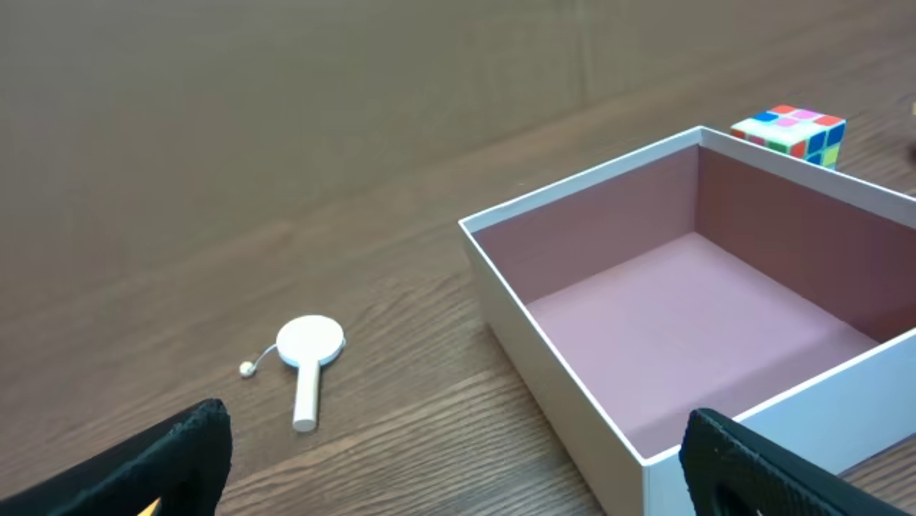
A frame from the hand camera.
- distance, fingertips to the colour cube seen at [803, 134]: 39.2 centimeters
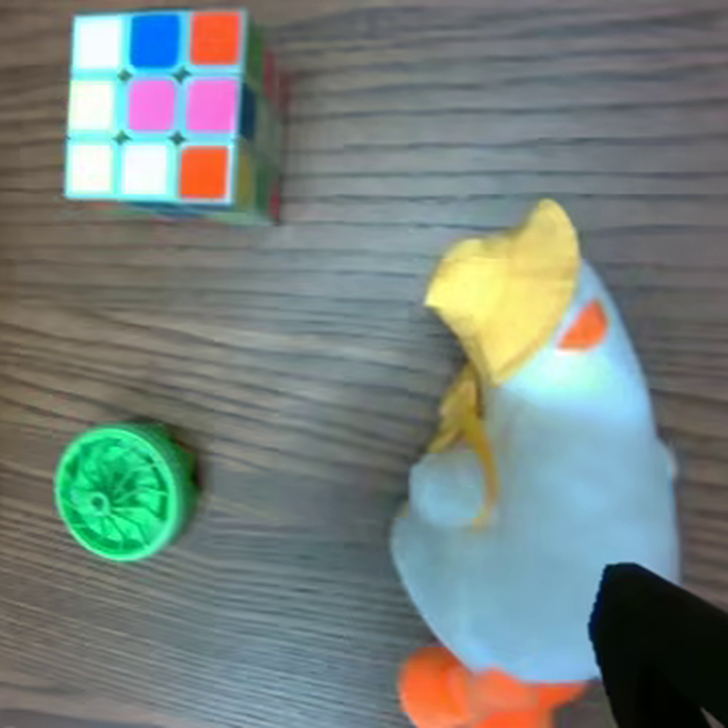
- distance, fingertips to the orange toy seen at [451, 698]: 12.5 centimeters
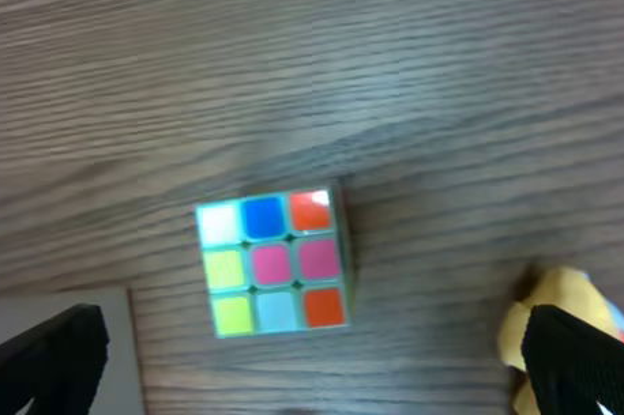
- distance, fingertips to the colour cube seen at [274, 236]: 8.3 centimeters
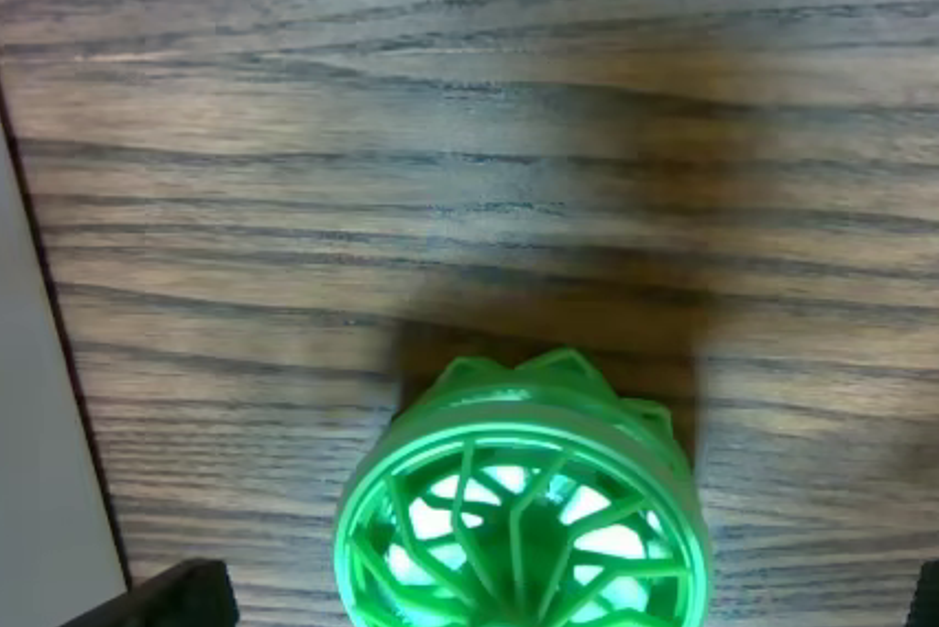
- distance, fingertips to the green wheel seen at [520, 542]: 1.3 centimeters
